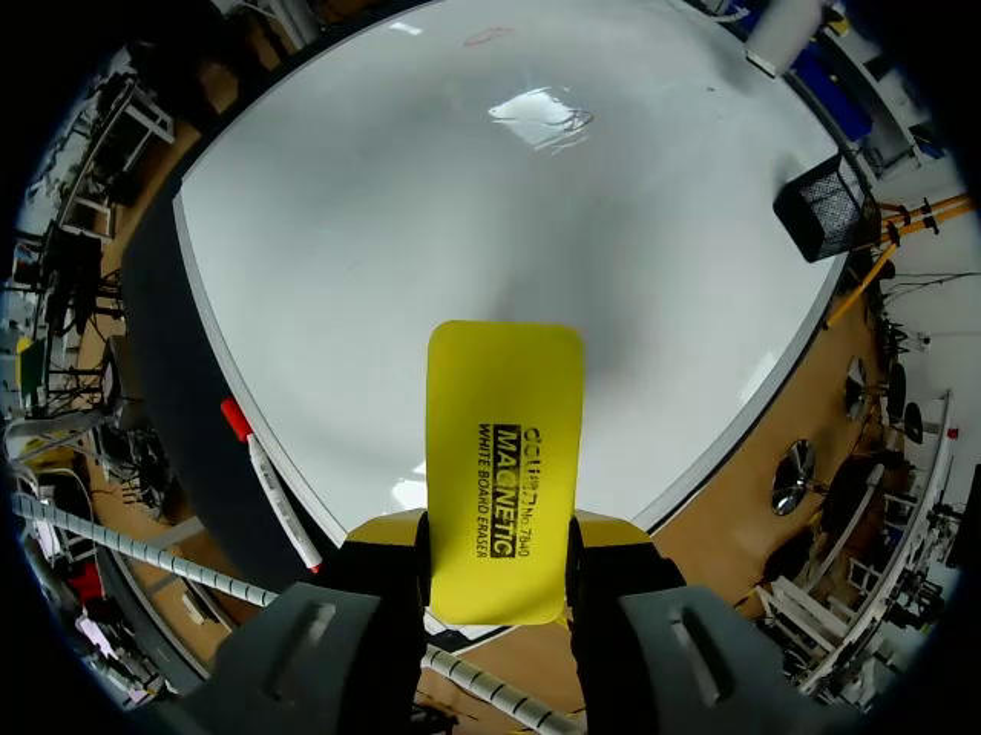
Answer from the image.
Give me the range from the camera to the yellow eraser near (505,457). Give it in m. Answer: 0.091 meters
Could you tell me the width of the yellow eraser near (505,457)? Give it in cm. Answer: 4.5 centimeters
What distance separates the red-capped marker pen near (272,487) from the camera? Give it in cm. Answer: 19.3 centimeters
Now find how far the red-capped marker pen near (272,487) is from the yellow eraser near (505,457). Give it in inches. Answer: 8.4 inches
